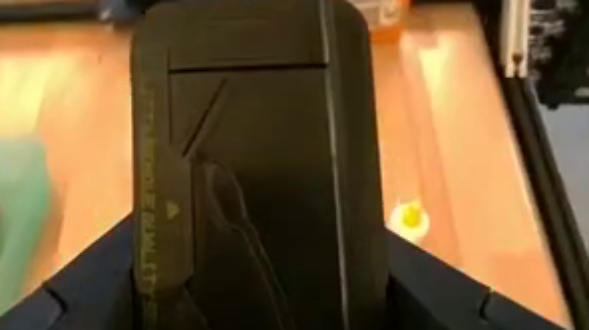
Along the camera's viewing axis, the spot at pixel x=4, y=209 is 55 centimeters out.
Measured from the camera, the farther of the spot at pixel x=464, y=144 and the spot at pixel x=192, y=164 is the spot at pixel x=464, y=144.
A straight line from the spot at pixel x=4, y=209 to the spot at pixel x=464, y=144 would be 43 centimeters long.
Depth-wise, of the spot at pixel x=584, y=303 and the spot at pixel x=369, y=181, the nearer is the spot at pixel x=369, y=181.
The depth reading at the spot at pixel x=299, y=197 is 8 centimeters.
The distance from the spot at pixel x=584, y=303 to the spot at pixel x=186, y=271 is 55 centimeters.
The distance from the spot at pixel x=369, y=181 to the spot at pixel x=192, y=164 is 2 centimeters.
